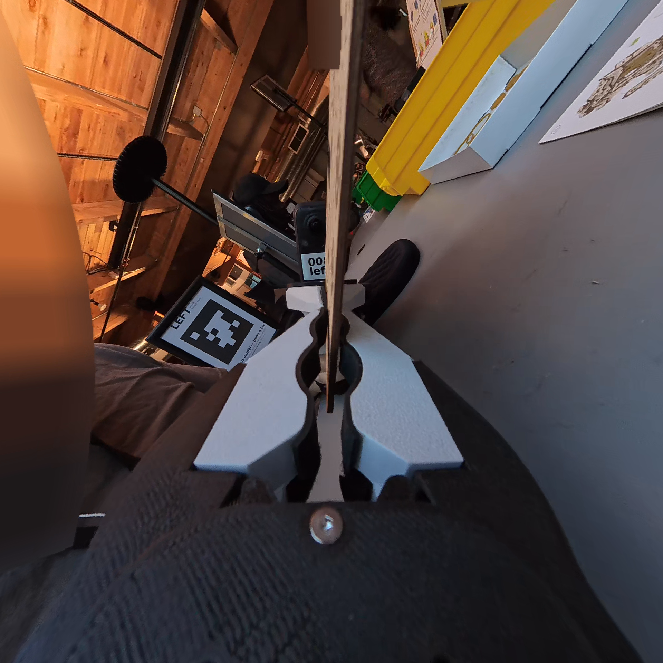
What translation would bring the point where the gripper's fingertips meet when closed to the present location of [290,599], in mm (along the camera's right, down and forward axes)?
(-5, 54, -111)

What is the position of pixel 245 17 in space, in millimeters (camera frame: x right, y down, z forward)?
(-1144, -4164, 3692)

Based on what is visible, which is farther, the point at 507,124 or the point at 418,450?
the point at 507,124

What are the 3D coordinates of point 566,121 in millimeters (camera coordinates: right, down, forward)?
(171, -154, 203)

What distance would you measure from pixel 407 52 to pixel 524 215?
2.550m

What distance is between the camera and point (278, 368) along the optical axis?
92mm

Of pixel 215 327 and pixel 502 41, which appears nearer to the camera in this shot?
pixel 502 41

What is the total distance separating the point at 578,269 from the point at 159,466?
177mm

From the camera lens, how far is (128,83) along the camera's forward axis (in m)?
3.059

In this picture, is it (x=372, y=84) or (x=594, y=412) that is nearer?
(x=594, y=412)

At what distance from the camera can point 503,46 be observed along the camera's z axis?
1.232 ft

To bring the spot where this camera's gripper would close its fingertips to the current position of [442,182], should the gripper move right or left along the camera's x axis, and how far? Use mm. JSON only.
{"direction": "right", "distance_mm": 163}

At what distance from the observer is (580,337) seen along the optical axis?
4.34 inches

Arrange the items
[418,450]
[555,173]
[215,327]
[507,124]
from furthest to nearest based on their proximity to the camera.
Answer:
[215,327] > [507,124] > [555,173] > [418,450]

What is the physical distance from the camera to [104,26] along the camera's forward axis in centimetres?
251.9

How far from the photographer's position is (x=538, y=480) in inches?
3.77

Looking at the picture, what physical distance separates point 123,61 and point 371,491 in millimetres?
4513

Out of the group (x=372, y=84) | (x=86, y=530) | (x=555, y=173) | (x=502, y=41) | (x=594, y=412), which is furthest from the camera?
(x=372, y=84)

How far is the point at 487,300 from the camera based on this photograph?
6.80 inches

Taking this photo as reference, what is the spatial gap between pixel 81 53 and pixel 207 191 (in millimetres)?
2455

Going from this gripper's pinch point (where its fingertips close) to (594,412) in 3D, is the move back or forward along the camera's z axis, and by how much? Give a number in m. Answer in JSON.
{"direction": "back", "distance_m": 0.060}

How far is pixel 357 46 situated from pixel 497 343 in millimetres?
136

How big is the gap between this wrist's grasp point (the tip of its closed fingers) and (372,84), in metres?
2.583

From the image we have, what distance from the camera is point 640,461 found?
3.04 inches

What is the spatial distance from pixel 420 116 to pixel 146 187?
1913 millimetres

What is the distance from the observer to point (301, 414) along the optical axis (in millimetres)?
76

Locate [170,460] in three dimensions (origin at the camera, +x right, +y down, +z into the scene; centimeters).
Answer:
(-3.8, 3.0, 6.5)
